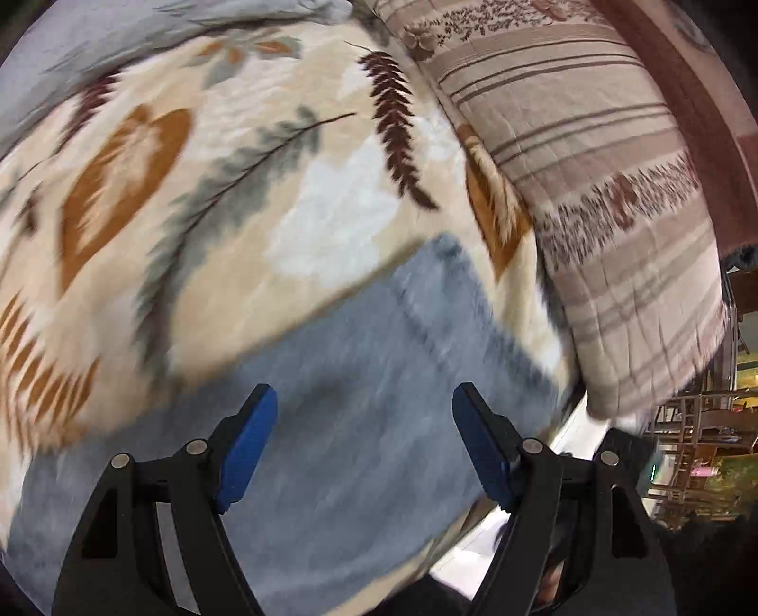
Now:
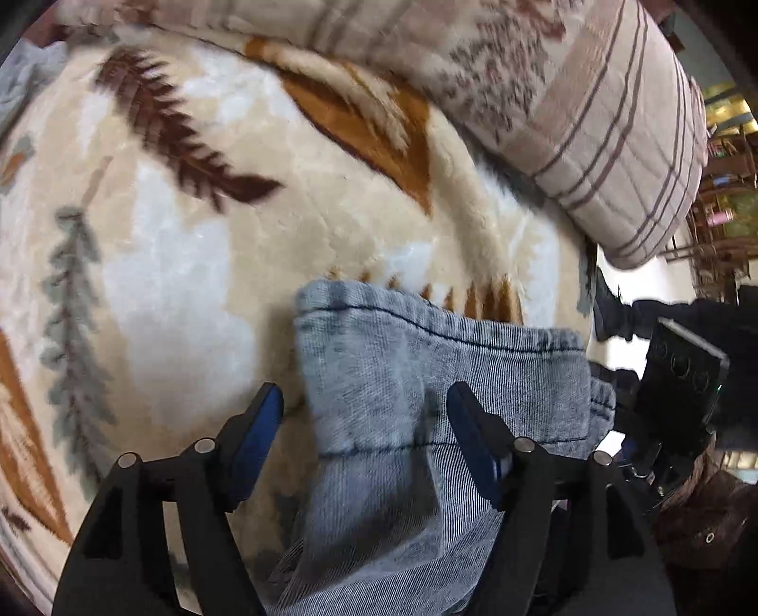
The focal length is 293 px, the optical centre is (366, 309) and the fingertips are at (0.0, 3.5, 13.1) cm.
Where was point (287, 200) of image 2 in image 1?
[436, 219]
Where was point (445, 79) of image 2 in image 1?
[547, 217]
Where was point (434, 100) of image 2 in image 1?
[535, 226]
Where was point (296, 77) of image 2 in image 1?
[474, 164]
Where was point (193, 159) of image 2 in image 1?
[401, 162]
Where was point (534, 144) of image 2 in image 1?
[575, 283]
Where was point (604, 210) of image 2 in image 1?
[600, 349]
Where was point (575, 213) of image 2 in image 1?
[579, 346]
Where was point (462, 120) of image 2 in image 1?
[543, 246]
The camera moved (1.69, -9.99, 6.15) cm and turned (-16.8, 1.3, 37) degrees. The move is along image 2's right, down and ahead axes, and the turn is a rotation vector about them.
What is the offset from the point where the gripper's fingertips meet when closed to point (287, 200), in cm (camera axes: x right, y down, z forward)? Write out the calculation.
Match in image 1: (436, 219)
Lens distortion: small
Corrected for the turn = (436, 219) rotated by (16.8, -1.3, -37) degrees = (331, 91)
Shift in y = 91 - 200 = -109 px
Pixels from centre = 91 - 309 = -218 px
Depth = (focal length × move down - pixels from centre × move ahead) / shift = (293 × (-9.99) - (-218) × 6.15) / (-109) = (-2927.07 - (-1340.7)) / (-109) = -1586.37 / (-109) = 14.6 cm
Right of the camera ≈ -4.3 cm
Down from the camera ≈ -5.9 cm
Offset = (right, down, depth) - fingertips = (-4.3, -5.9, 14.6) - (0.0, 3.5, 13.1) = (-4.3, -9.4, 1.5) cm
If I closed now, would that point be between the fingertips? no
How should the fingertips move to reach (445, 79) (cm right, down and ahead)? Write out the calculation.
Match in image 1: (547, 217)
Lens distortion: too large to triangulate
Estimated depth ≈ 12.5 cm
Right of the camera ≈ 4.5 cm
Down from the camera ≈ -13.2 cm
Offset = (right, down, depth) - fingertips = (4.5, -13.2, 12.5) - (0.0, 3.5, 13.1) = (4.5, -16.7, -0.6) cm
If I closed now, would that point be between the fingertips? no
